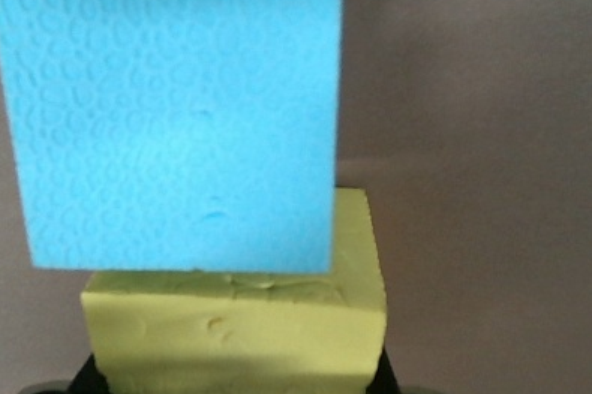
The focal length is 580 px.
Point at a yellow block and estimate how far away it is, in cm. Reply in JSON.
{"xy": [234, 378], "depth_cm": 12.6}
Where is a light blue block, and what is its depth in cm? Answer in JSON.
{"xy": [173, 108], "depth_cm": 10.3}
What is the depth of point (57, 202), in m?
0.110
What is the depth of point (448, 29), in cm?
15.5
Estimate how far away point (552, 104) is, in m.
0.161
